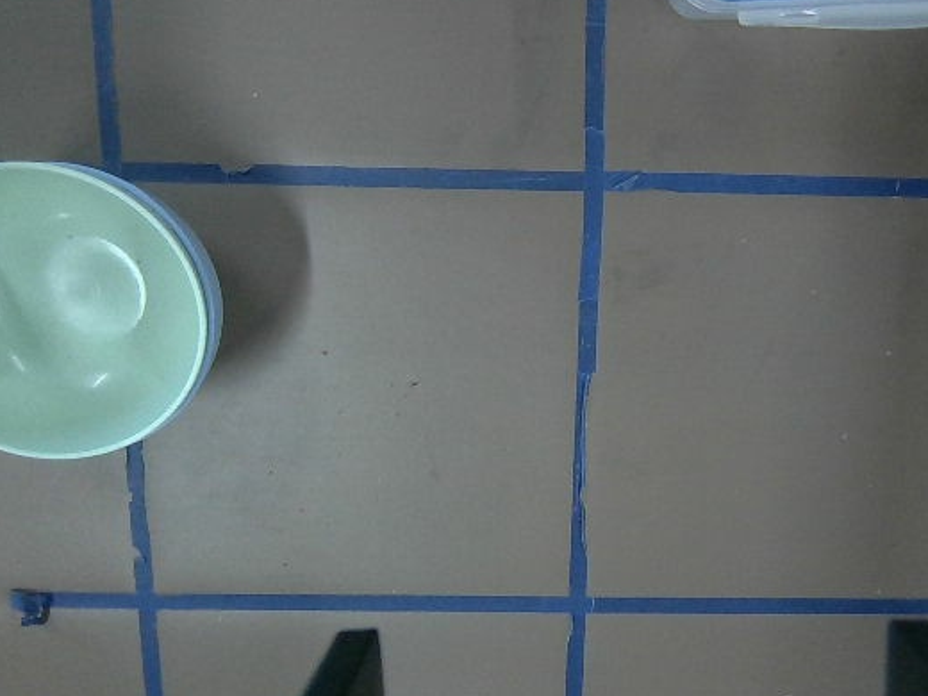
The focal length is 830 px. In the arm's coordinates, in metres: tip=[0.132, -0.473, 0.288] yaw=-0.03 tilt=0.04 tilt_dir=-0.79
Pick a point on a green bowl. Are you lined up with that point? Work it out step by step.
Green bowl: pixel (84, 320)
Where the gripper would land: (576, 376)
Offset right in the image ≈ -0.253 m
Offset up in the image ≈ 0.037 m
Image right, in the arm's axes = (cos(yaw), sin(yaw)) = (cos(-0.03), sin(-0.03)) = (1.000, -0.030)
Image up, in the arm's axes = (-sin(yaw), cos(yaw)) = (0.030, 1.000)
Move = offset right · image right + offset up · image up = -0.253 · (1.000, -0.030) + 0.037 · (0.030, 1.000) = (-0.252, 0.045) m
New position = tip + move = (0.132, -0.473) + (-0.252, 0.045) = (-0.120, -0.428) m
Distance to move = √((-0.252)² + 0.045²) = 0.256 m
Lined up (within 0.02 m)? 0.256 ≥ 0.02, so no
